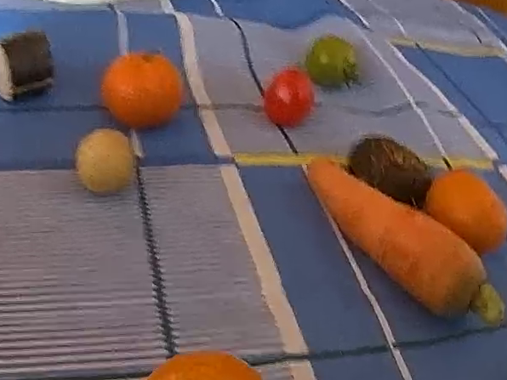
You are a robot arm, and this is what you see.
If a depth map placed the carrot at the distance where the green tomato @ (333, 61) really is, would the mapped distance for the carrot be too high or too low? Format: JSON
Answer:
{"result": "too high"}
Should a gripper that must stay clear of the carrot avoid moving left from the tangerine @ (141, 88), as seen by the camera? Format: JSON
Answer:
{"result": "no"}
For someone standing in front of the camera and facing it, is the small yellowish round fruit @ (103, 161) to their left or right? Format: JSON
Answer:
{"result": "right"}
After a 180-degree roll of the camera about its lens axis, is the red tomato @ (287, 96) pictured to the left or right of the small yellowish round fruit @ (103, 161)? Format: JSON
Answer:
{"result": "left"}
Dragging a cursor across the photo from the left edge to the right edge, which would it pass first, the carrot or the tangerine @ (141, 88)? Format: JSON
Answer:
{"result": "the tangerine"}
